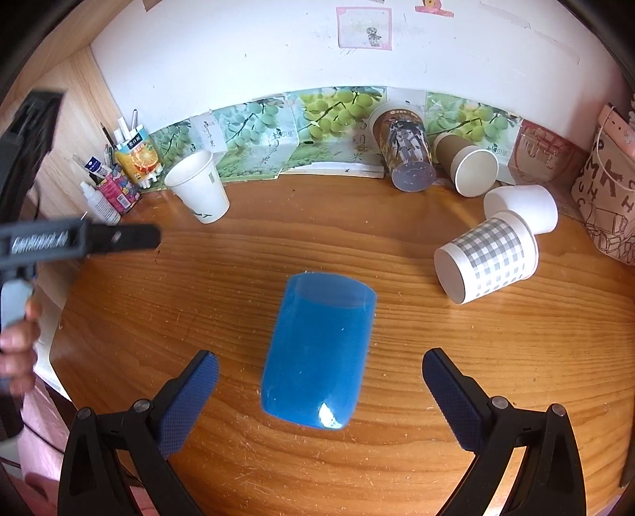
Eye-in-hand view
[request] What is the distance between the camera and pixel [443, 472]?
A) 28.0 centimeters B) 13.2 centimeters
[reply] B)
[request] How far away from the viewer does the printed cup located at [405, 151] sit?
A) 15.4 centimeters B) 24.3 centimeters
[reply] B)
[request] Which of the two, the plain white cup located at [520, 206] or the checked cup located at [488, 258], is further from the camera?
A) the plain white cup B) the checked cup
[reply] A)
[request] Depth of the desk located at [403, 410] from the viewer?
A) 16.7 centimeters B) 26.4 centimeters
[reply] A)
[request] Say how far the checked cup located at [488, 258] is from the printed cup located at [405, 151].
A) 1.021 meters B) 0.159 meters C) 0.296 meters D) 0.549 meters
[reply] B)
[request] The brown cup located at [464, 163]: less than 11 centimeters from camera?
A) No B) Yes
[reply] A)
